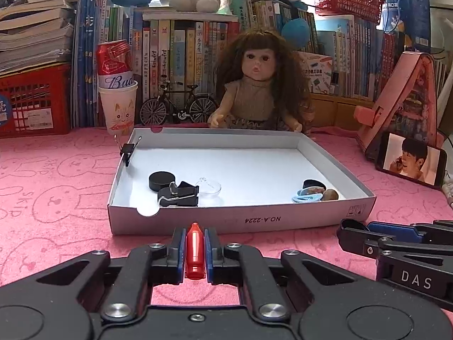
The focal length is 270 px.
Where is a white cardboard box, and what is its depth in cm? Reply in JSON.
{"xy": [234, 221], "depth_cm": 24.7}
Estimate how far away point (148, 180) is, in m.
0.338
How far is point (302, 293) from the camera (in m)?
0.071
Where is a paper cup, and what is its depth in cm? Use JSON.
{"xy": [118, 110], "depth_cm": 46.9}
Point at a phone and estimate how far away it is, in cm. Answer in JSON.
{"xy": [411, 161], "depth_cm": 38.6}
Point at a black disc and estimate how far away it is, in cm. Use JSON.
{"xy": [162, 180], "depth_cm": 31.9}
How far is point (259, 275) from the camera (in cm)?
7.9
